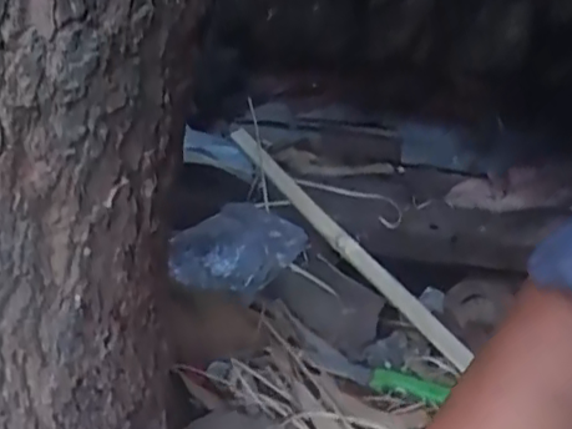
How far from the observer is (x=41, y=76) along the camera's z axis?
11.51 inches

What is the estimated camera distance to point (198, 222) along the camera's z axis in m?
0.73

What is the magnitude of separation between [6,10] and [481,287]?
642mm

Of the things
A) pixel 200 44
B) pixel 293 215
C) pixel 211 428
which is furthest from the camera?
pixel 293 215

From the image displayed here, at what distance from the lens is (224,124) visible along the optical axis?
0.97 meters

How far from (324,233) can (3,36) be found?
0.50 m

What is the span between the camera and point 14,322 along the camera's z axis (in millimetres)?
330

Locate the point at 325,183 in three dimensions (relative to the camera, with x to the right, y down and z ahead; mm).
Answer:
(48, -37, 856)

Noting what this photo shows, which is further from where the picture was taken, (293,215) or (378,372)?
(293,215)

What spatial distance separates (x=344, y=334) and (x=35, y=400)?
410 mm

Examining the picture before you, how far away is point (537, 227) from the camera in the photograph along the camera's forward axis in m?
0.76

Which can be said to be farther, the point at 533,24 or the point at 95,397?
the point at 533,24

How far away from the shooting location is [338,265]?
0.78m

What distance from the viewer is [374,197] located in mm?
826

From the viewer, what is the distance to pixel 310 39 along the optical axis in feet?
2.94

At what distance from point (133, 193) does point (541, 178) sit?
0.59m

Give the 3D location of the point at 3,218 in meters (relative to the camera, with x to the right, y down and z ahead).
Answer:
(-0.121, 0.002, 0.310)

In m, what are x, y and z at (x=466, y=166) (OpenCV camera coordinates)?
(0.225, -0.060, 0.887)

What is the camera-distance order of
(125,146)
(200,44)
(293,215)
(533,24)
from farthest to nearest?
(533,24), (293,215), (200,44), (125,146)

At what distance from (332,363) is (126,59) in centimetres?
46.6

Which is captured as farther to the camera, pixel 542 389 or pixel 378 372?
pixel 378 372

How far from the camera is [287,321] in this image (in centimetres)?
73.9

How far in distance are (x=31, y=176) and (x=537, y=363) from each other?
0.905 ft
